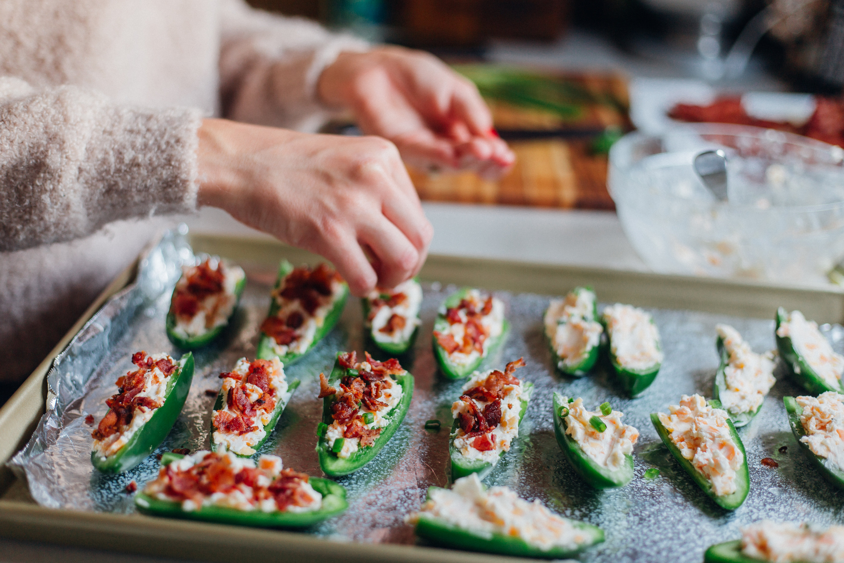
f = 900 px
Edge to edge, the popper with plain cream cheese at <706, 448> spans 25 mm.
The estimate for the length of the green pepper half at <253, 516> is 73 mm.
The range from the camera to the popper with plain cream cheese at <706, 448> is 349 mm.
